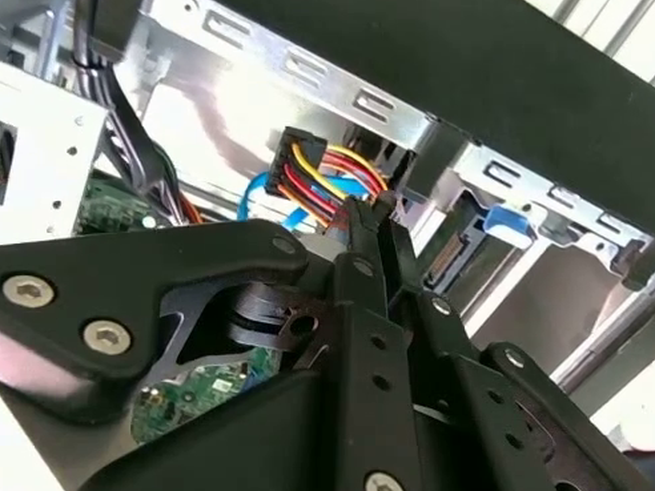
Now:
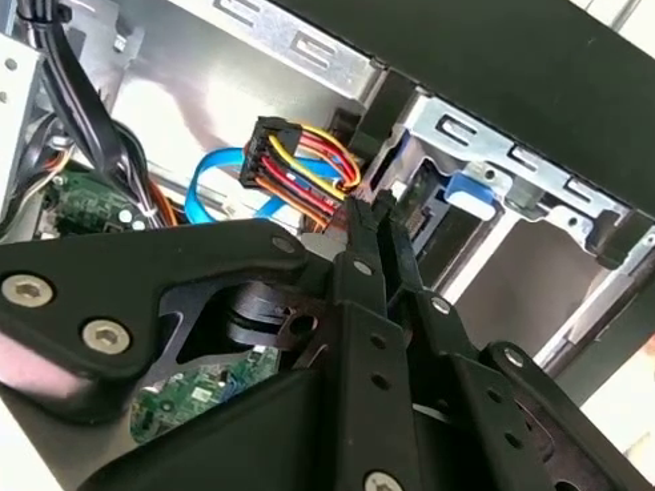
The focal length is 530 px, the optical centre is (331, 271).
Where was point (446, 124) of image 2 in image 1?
[493, 169]
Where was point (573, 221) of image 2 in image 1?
[600, 246]
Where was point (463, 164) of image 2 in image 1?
[504, 201]
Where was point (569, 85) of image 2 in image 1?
[609, 135]
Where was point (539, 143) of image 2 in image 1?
[576, 183]
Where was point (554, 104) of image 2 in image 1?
[594, 152]
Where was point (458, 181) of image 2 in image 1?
[496, 213]
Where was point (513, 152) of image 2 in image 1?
[552, 192]
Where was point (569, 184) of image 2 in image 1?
[601, 218]
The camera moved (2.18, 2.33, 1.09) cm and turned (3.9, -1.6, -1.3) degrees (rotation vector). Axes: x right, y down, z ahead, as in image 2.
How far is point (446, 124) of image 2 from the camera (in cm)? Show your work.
In image 1: (493, 169)
Lens distortion: small
With the camera's turn undone = (493, 169) rotated by (-3.9, 1.6, 1.3) degrees = (509, 209)
Disparity in y = 209 - 124 = 85 px
Pixels from centre = 209 - 271 = -62 px
Depth = (focal length × move down - pixels from centre × move ahead) / disparity = (530 × 2.33 - (-62) × 1.09) / 85 = (1234.9 - (-67.58)) / 85 = 1302.48 / 85 = 15.3 cm
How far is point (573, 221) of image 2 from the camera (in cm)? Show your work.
In image 1: (600, 246)
Lens distortion: small
With the camera's turn undone = (600, 246) rotated by (-3.9, 1.6, 1.3) degrees = (619, 288)
Disparity in y = 288 - 221 = 67 px
Pixels from centre = 288 - 271 = 17 px
Depth = (focal length × move down - pixels from centre × move ahead) / disparity = (530 × 2.33 - 17 × 1.09) / 67 = (1234.9 - 18.53) / 67 = 1216.37 / 67 = 18.2 cm
